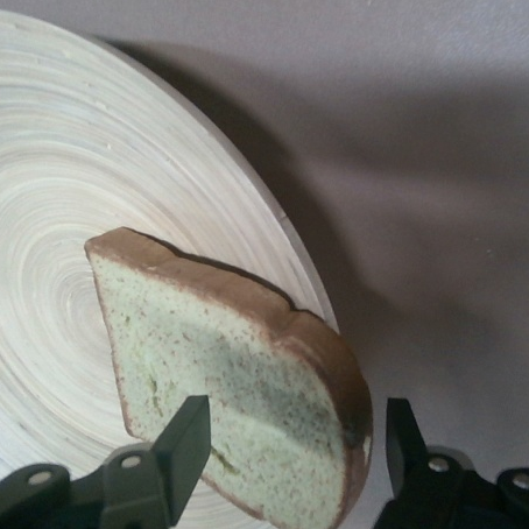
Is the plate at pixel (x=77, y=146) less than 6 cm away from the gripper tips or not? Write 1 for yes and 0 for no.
0

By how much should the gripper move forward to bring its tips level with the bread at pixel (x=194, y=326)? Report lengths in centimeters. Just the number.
1.7

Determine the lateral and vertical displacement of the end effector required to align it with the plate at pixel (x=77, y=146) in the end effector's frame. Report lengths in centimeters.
left by 9.6, up by 10.3

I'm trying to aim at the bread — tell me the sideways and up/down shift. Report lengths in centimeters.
left by 4.2, up by 3.0

